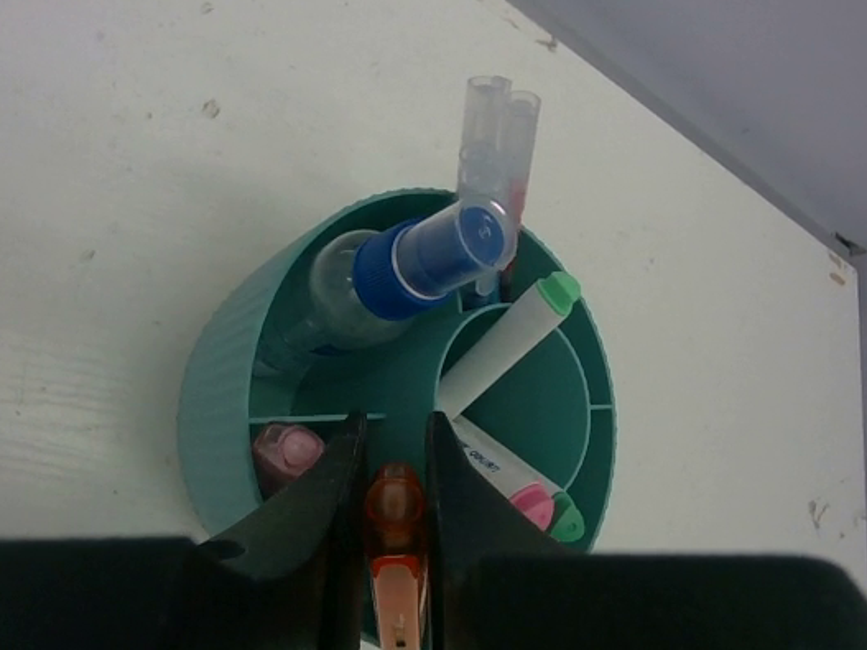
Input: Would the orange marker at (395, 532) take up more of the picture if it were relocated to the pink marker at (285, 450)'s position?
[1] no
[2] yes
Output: [1] no
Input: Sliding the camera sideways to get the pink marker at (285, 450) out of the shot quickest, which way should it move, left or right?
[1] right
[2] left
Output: [1] right
